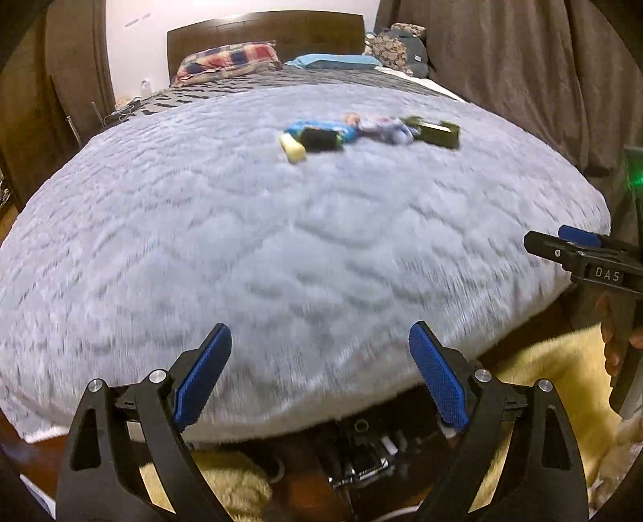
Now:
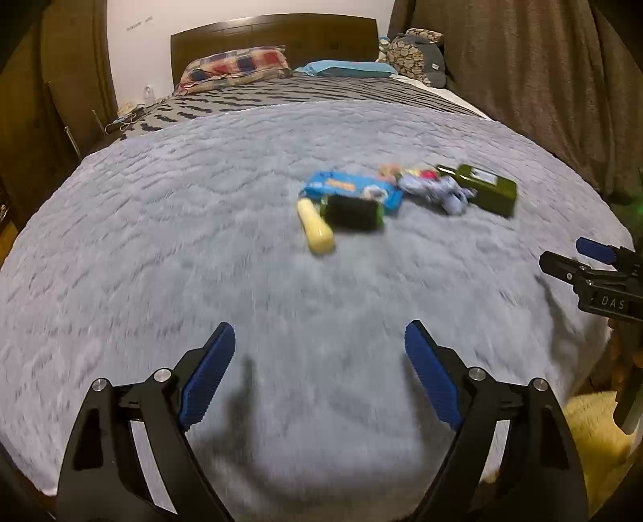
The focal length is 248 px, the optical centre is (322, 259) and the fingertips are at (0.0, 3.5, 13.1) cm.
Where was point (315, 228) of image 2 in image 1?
[292, 145]
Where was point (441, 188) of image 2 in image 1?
[389, 124]
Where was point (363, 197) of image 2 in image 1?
[328, 132]
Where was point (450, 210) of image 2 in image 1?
[397, 140]
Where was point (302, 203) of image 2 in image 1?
[284, 136]
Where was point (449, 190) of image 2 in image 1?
[396, 125]
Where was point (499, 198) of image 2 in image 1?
[441, 134]
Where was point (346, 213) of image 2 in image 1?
[315, 140]
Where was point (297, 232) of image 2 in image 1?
[279, 152]
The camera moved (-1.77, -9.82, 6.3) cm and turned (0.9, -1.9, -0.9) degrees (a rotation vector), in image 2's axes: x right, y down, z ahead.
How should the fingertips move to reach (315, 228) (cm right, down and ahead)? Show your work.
Match in image 1: (292, 145)
Lens distortion: too large to triangulate
Depth by eye ≈ 19.2 cm
Right of the camera = (x − centre x) × depth ÷ focal length = (315 − 322) × 19.2 ÷ 248 = -0.5 cm
Down from the camera = (y − centre y) × depth ÷ focal length = (228 − 259) × 19.2 ÷ 248 = -2.4 cm
Offset = (right, down, depth) − fingertips = (-0.5, -2.4, 19.2) − (0.0, 3.5, 13.1) = (-0.5, -5.9, 6.1) cm
Would the fingertips close on that exact spot? no
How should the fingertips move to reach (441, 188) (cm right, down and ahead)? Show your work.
Match in image 1: (389, 124)
Lens distortion: too large to triangulate
Depth by eye ≈ 21.4 cm
Right of the camera ≈ 11.5 cm
Down from the camera ≈ -6.9 cm
Offset = (right, down, depth) − fingertips = (11.5, -6.9, 21.4) − (0.0, 3.5, 13.1) = (11.5, -10.4, 8.3) cm
Would the fingertips close on that exact spot? no
